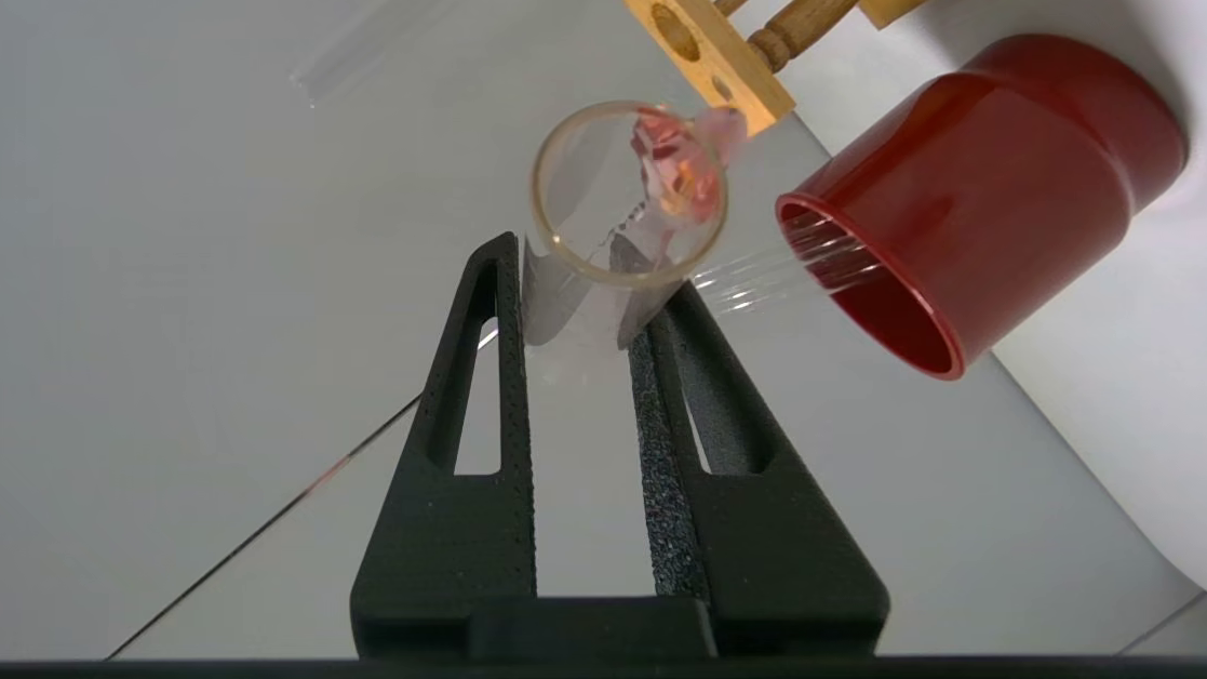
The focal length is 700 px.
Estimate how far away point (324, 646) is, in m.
0.461
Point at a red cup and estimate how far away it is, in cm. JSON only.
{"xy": [990, 188], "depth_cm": 20.1}
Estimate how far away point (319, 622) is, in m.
0.460
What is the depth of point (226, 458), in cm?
45.1
